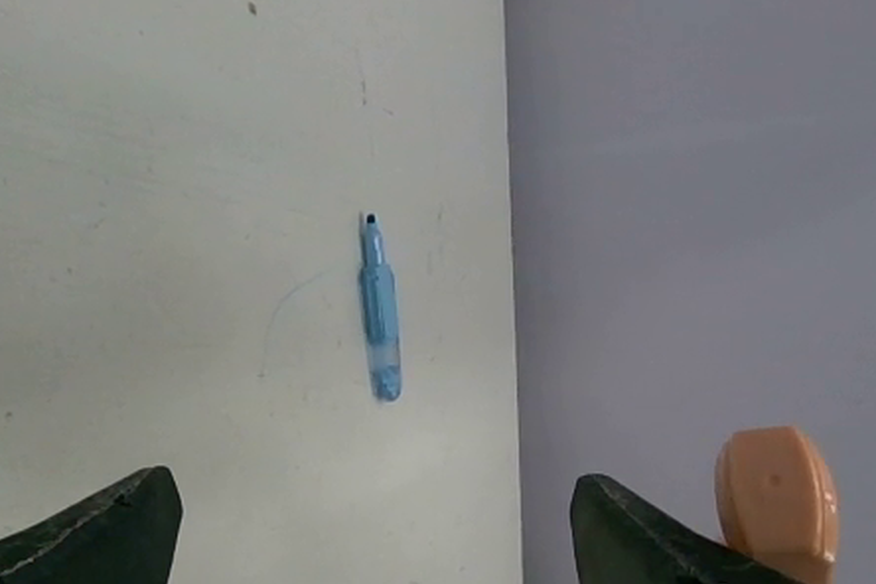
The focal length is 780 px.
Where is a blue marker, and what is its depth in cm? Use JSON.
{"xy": [379, 306], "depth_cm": 47.5}
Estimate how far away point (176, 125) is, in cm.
33.4
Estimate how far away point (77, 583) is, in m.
0.106
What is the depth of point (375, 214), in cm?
49.1
